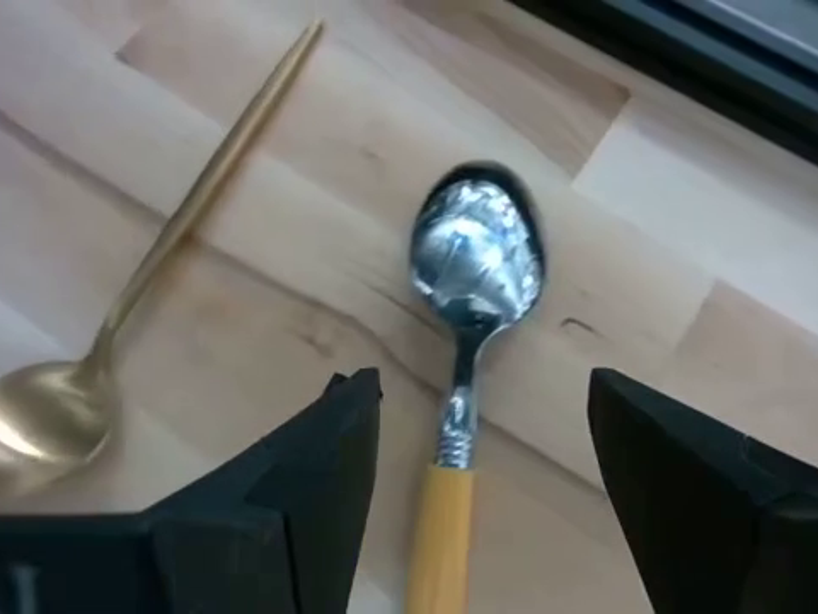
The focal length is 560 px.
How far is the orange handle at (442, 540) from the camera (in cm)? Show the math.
True span ≈ 1.5 cm
Endpoints: (414, 539), (469, 542)
Apparent span = √((469 − 414)² + (542 − 539)²) = 55 px
Depth = focal length × true span ÷ apparent span = 560 × 1.5 ÷ 55 = 15.3 cm
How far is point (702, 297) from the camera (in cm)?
17.0
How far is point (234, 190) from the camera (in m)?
0.184
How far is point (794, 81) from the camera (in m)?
0.172
